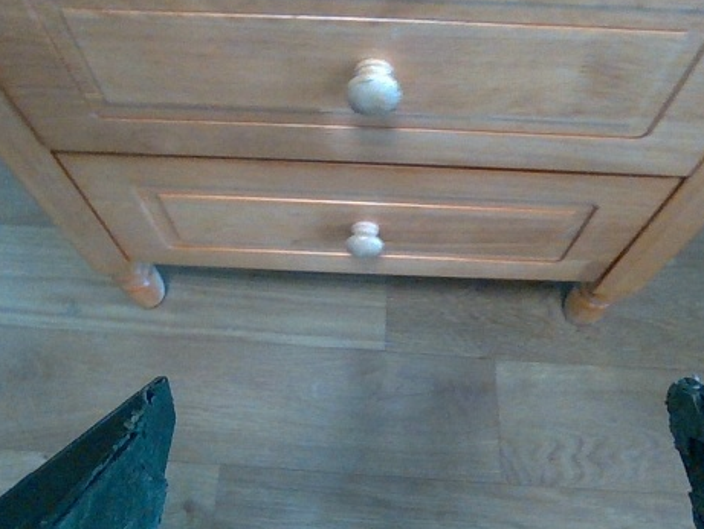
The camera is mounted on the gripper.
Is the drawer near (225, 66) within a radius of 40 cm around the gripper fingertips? Yes
